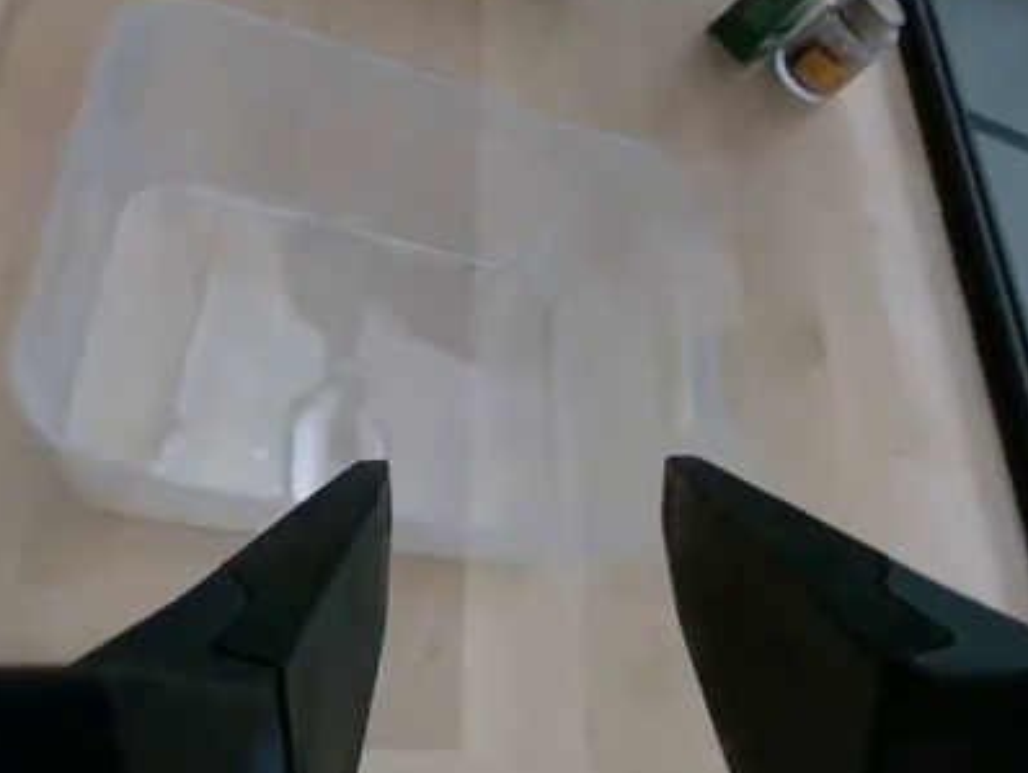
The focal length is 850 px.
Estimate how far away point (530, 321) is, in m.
0.347
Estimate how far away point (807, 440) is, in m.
0.381
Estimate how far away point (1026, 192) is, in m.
2.222
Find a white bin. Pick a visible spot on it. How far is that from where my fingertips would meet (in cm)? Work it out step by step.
Where the fingertips would meet: pixel (520, 489), depth ~ 10.9 cm
White bin: pixel (373, 267), depth ~ 32.7 cm
Ahead = object depth - fingertip depth = 32.7 - 10.9 = 21.8 cm
Right of the fingertips ~ -3.6 cm
Down from the fingertips ~ -4.9 cm
Distance = sqrt(ahead**2 + right**2 + down**2) = sqrt(21.8**2 + (-3.6)**2 + (-4.9)**2) = 22.6 cm
